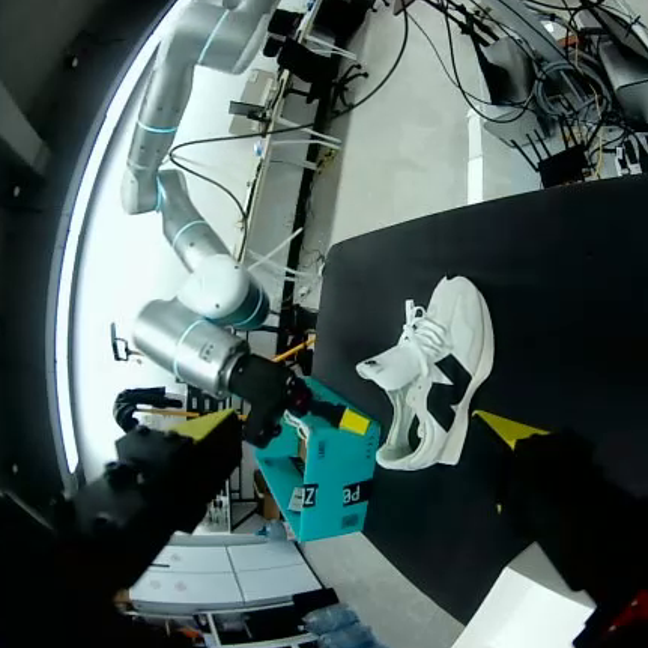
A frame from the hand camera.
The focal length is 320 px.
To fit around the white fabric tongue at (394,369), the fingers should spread 4.7 cm.
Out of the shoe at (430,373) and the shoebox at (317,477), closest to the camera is the shoe.
